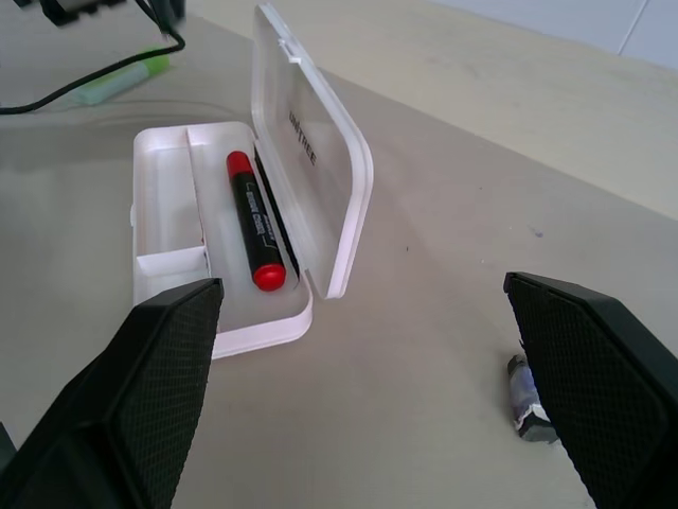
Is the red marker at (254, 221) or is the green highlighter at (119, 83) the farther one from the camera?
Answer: green highlighter
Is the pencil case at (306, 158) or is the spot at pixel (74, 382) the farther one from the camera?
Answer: pencil case at (306, 158)
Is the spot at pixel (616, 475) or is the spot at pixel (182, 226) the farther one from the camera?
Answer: spot at pixel (182, 226)
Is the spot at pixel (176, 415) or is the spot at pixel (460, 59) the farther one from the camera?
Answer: spot at pixel (460, 59)
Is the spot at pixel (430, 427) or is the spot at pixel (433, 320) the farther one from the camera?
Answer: spot at pixel (433, 320)
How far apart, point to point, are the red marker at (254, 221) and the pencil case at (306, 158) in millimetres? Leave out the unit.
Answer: 52
